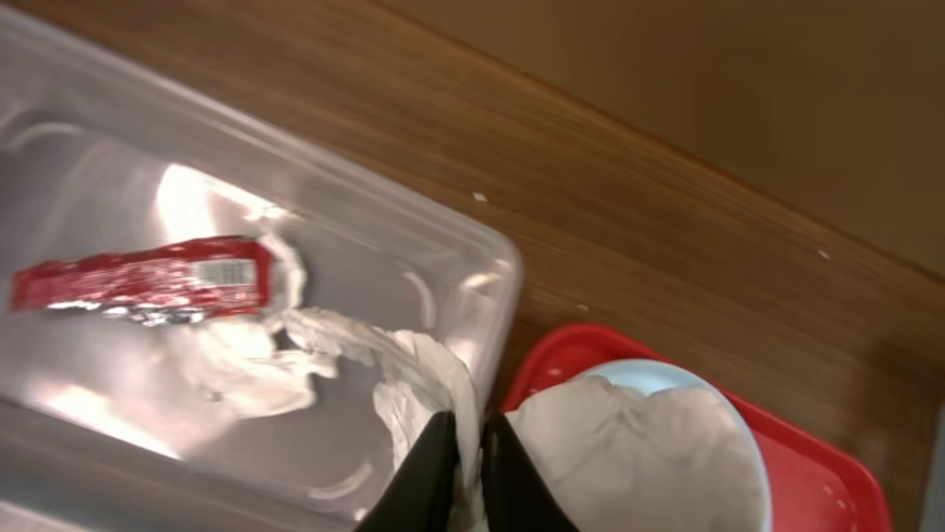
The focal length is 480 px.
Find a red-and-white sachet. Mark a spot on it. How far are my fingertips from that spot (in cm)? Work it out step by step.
Where the fingertips would meet: pixel (468, 437), depth ≈ 9.5 cm
Red-and-white sachet: pixel (148, 278), depth ≈ 26.4 cm
Forward = object depth − fingertip depth = 26.4 − 9.5 = 16.9 cm
Right of the fingertips ≈ -18.0 cm
Down from the fingertips ≈ -2.8 cm
Straight-line distance = √(forward² + right² + down²) = √(16.9² + (-18.0)² + (-2.8)²) = 24.8 cm
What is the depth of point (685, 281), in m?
0.359
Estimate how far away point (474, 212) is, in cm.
33.5
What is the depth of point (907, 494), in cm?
36.7
